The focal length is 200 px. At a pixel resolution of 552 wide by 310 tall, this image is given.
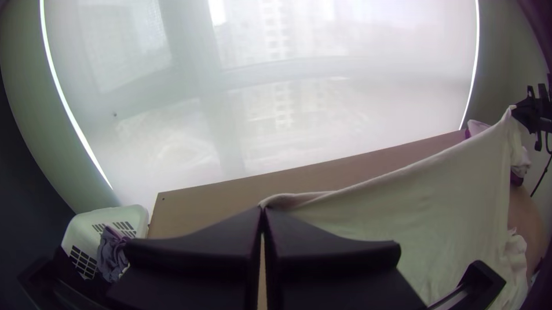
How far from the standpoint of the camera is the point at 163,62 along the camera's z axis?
1.514ft

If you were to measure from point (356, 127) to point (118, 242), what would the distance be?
2.935 feet

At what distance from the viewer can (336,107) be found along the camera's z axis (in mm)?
665

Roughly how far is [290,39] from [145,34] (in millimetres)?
422

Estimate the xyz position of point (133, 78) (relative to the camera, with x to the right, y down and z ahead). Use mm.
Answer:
(-424, -235, 458)

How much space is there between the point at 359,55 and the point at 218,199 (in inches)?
24.03

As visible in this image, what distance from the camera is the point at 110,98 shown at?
462mm

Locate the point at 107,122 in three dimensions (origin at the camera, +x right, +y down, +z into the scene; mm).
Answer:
(-574, -116, 498)

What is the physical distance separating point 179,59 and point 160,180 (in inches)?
18.86

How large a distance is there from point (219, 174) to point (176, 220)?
36.8 centimetres

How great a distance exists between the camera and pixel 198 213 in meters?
0.40

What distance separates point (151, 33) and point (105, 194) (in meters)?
0.75

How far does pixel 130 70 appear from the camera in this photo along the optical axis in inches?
17.31

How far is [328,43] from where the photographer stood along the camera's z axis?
0.53m

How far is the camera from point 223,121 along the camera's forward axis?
62.3cm

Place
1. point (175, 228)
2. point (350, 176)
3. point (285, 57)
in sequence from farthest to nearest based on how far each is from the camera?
point (285, 57) > point (350, 176) > point (175, 228)

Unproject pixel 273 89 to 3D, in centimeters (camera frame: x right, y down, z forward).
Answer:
(-0.5, -20.3, 59.6)

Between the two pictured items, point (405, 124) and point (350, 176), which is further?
point (405, 124)

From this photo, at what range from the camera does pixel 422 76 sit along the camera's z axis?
62.3cm

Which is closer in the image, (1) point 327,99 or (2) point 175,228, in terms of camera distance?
(2) point 175,228

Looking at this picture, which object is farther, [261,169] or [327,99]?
[261,169]

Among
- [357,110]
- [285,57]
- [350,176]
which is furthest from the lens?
[357,110]

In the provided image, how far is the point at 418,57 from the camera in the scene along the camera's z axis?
0.57m
